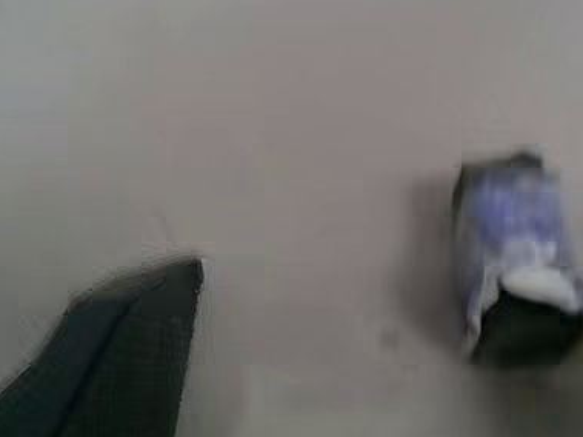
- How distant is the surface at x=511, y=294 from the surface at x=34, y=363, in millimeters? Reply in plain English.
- It comes to 62 millimeters.
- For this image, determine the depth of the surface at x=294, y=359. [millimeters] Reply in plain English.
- Around 100 millimeters.
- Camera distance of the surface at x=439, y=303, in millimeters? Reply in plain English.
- Estimated at 106 millimeters.
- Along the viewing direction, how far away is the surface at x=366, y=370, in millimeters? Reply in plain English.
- Close to 98 millimeters.
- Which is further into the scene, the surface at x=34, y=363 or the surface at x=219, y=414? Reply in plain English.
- The surface at x=219, y=414, I'd say.
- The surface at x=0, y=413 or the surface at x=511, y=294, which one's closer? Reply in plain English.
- The surface at x=0, y=413, it seems.
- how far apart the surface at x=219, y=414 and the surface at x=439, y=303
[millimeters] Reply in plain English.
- 42 millimeters
